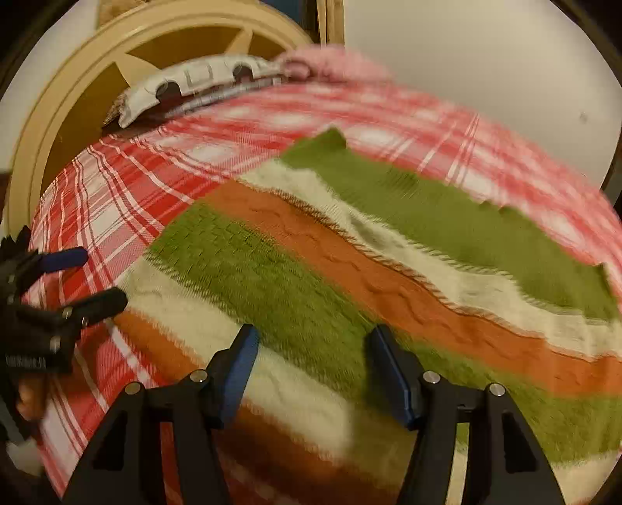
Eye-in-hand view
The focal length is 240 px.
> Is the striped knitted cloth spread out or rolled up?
Spread out
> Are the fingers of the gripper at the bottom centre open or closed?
Open
> What is the range offset of the spot at (311, 272) behind point (404, 443)?
From the viewpoint, the spot at (311, 272) is farther than point (404, 443) by approximately 4.8 centimeters.
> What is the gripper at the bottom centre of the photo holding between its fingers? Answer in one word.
Nothing
> Where along the depth axis is point (280, 117), counting from the camera?
Seen from the camera, point (280, 117) lies at a depth of 37.7 centimeters.
